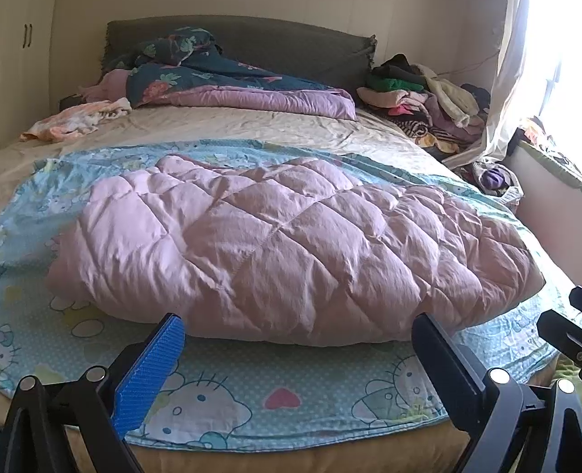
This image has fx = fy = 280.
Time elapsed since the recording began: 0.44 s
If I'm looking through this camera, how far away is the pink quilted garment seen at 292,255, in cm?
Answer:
22.0 cm.
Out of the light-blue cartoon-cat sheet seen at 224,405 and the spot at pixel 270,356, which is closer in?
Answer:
The light-blue cartoon-cat sheet seen at 224,405.
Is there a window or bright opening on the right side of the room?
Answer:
Yes, there is a bright opening on the right side of the room.
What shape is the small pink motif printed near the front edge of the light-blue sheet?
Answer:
The small pink motif is heart-shaped.
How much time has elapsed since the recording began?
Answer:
0.44 s
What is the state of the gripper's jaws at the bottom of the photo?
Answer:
Open
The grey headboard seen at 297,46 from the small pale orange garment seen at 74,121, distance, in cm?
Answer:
164.7 cm.
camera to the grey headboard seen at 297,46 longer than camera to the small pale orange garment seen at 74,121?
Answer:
Yes.
